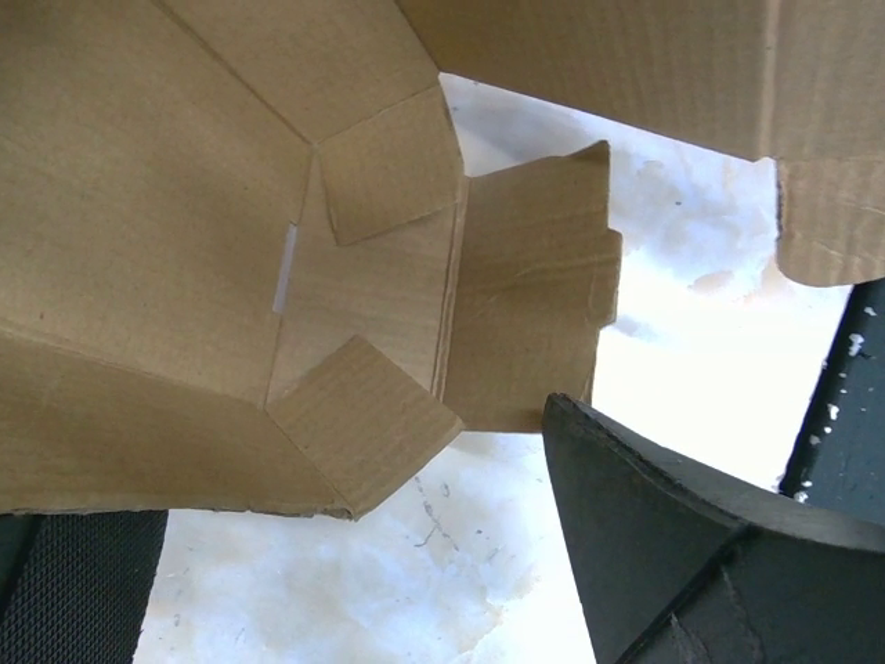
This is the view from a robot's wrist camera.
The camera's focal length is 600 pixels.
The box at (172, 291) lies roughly 5.7 cm from the fingertips.
